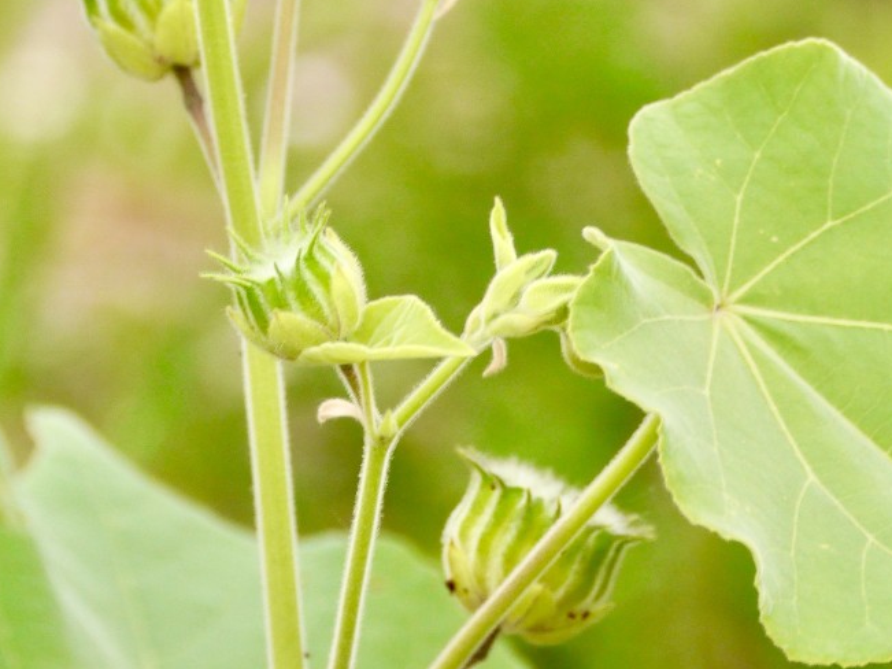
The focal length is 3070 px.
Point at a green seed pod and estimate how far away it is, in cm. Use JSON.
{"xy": [515, 533], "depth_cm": 29.6}
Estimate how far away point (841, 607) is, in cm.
27.7
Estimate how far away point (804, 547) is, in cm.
28.1
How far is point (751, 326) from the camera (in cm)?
29.9
